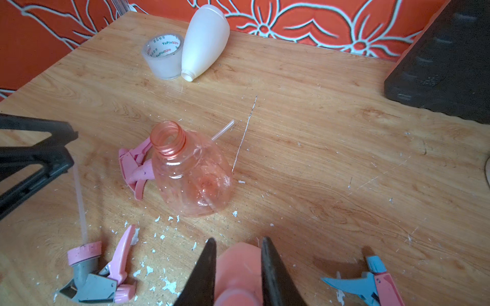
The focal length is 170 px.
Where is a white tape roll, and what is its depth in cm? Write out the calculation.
Position in the image: (162, 49)
Opposite edges: (160, 78), (163, 34)
Span in pixels = √((163 - 160)² + (78 - 34)²) = 44 px
Physical span ≈ 10.2 cm
Distance from the camera = focal length · physical span / span in pixels = 170 · 10.2 / 44 = 39.4 cm
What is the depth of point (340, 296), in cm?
18.7
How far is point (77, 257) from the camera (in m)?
0.197
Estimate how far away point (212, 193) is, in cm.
19.5
